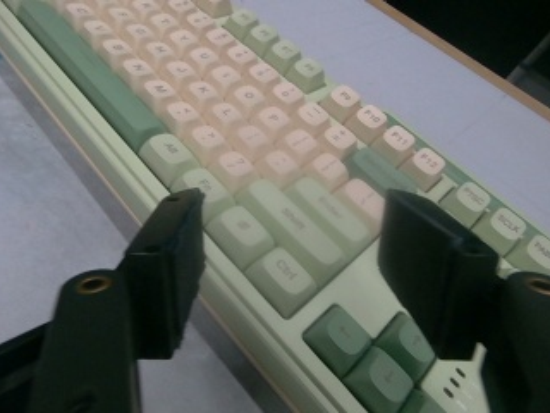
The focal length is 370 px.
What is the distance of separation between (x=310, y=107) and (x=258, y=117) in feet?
0.096

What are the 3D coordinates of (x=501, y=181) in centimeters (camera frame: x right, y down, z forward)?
(16.3, -1.8, 27.5)

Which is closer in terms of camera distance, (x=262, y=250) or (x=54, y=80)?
(x=262, y=250)

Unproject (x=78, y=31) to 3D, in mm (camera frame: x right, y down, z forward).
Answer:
(-105, -93, 194)

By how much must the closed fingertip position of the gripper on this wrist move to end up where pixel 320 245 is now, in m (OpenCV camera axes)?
(0.013, 0.009, 0.034)

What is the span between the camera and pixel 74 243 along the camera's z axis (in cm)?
14.8

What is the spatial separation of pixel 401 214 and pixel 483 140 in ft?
0.842

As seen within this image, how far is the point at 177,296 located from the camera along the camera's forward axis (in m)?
0.075

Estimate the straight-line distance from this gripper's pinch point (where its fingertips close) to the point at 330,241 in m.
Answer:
0.040

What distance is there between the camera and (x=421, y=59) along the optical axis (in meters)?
0.371

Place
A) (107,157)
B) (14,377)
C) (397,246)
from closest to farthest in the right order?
(14,377)
(397,246)
(107,157)

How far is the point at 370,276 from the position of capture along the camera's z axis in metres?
0.152

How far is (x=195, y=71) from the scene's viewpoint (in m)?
0.201

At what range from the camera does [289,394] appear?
0.413ft

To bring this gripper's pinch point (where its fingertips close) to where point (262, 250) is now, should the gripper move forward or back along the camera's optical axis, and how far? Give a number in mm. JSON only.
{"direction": "forward", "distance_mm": 28}

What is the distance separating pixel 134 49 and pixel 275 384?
17.9cm

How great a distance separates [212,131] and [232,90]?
0.038 meters

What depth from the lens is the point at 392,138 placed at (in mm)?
194

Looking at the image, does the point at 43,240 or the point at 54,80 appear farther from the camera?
the point at 54,80

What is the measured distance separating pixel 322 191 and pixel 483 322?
0.315 feet

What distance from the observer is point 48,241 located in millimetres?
145

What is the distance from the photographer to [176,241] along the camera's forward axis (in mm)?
76

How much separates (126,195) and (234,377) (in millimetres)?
85

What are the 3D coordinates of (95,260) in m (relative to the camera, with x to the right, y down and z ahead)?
(-0.072, 0.022, 0.146)

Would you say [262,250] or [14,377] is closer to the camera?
[14,377]

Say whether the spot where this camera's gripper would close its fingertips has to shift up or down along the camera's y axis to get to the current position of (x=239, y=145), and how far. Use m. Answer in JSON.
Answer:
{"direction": "up", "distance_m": 0.035}

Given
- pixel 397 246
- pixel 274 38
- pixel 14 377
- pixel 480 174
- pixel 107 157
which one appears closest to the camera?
pixel 14 377
